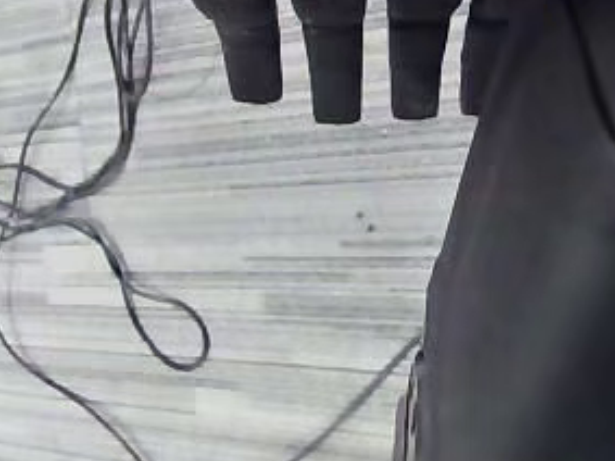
Q: Figure out whether the spot at (531,349) or the spot at (44,122) is nearer the camera.
A: the spot at (531,349)
Q: Tell me if the spot at (407,53) is farther away than the spot at (7,312).
A: nope
Q: Looking at this photo, what's the depth of the spot at (492,148)?
A: 74 mm
Q: Find the distance between the spot at (513,429) and the camera.
A: 86 mm
Q: Work out how far the spot at (335,9) is from the camera's viewpoint.
A: 127 mm
Q: Give an estimate of the distance between the spot at (335,9) and the spot at (407,53).
A: 24 mm
